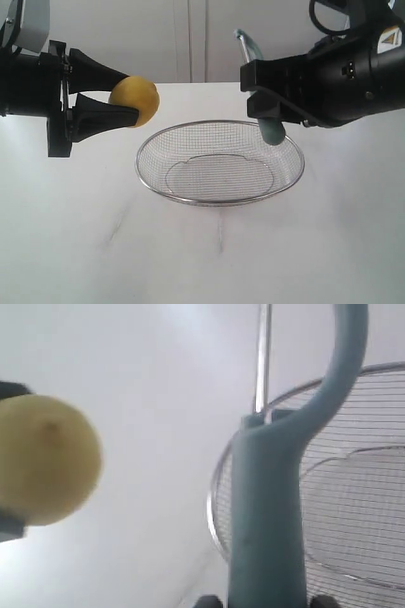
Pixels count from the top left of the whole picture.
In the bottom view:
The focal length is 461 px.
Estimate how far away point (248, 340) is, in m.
0.559
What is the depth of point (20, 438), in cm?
19.4
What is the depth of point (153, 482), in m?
0.526
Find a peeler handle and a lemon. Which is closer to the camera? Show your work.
Peeler handle: at (266, 586), depth ≈ 10.4 cm
Lemon: at (32, 459), depth ≈ 19.6 cm
Comparison: 10.4 < 19.6
Closer: peeler handle
